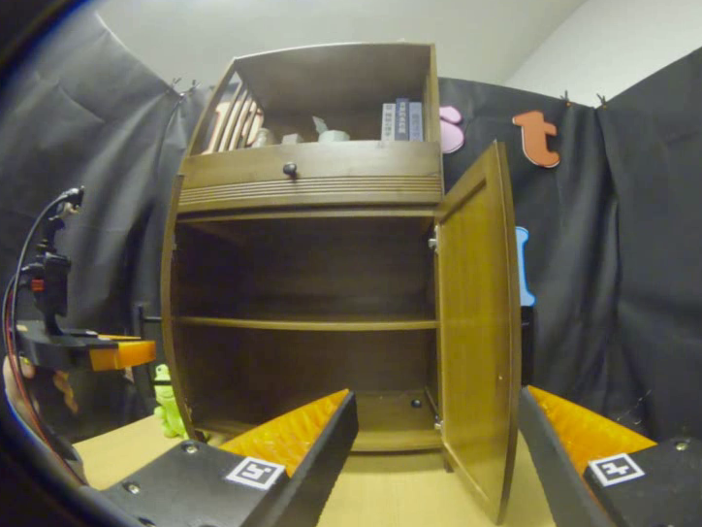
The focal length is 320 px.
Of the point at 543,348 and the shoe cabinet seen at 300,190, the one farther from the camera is the point at 543,348.
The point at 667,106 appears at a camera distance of 44.4 centimeters.
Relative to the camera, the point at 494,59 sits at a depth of 166.1 centimeters.
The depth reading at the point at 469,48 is 159.3 centimeters.
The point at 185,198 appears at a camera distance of 55.7 centimeters.
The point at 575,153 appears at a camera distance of 84.8 centimeters.
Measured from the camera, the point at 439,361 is 49.8 centimeters away.
